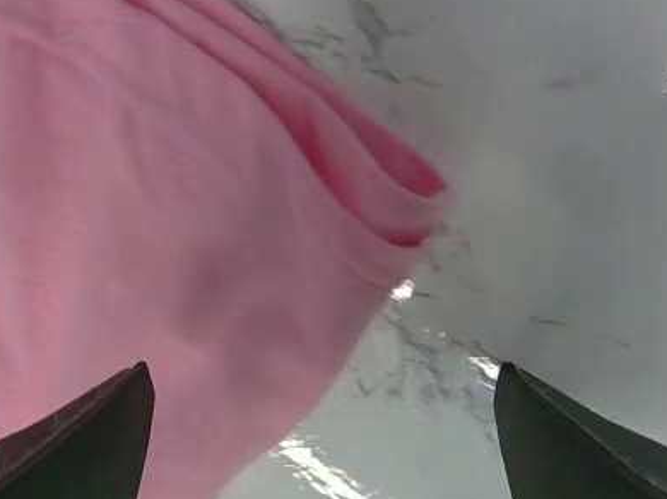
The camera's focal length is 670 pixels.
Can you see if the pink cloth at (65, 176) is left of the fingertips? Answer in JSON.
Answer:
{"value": true}
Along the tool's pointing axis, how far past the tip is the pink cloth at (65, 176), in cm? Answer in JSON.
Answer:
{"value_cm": 5}
